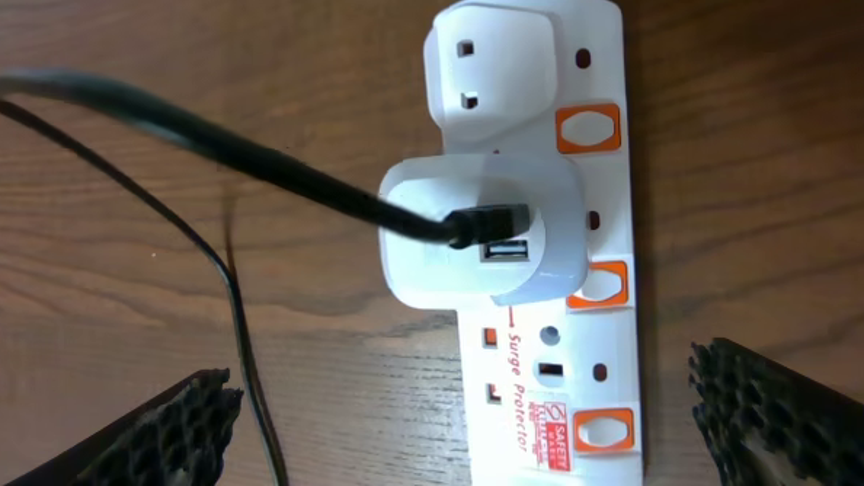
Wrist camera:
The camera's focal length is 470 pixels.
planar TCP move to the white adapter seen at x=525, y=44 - right 2.8 cm and up 5.9 cm
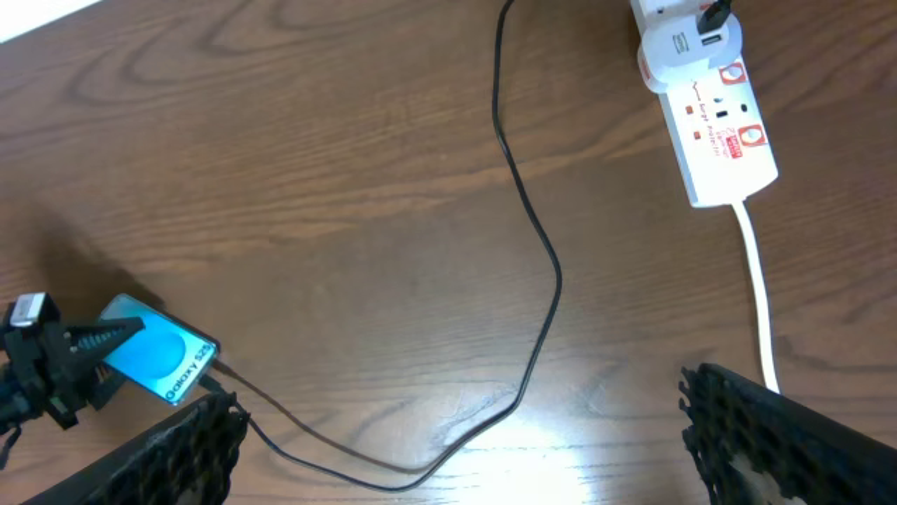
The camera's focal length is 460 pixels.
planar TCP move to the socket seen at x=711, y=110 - right 21.9 cm and up 2.2 cm
